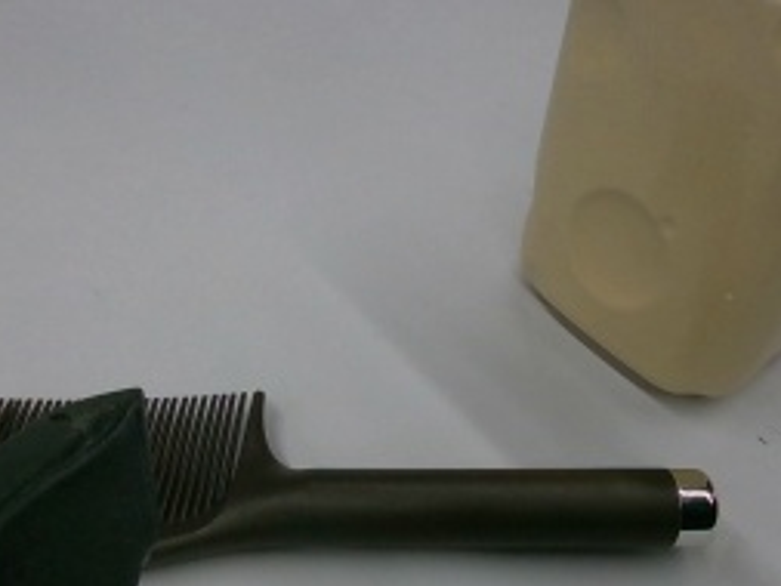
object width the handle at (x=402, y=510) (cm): 1.7
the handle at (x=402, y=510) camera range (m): 0.154
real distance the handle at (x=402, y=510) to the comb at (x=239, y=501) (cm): 3.8
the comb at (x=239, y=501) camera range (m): 0.157
